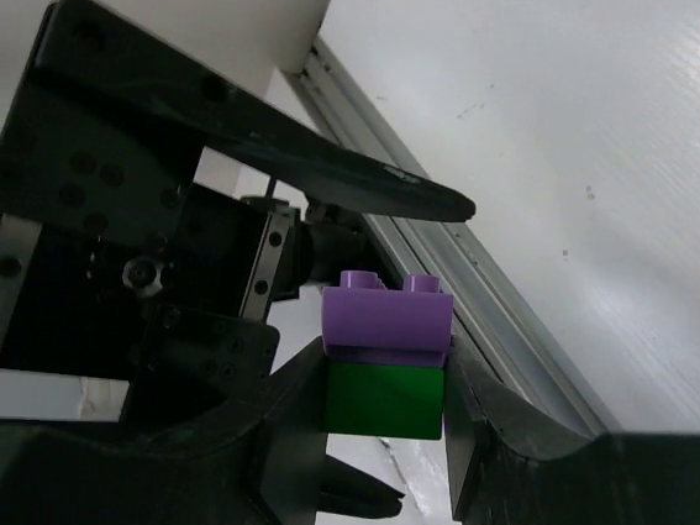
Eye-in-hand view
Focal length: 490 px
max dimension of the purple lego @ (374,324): 31 millimetres
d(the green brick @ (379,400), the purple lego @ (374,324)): 21 millimetres
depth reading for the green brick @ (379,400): 124 millimetres
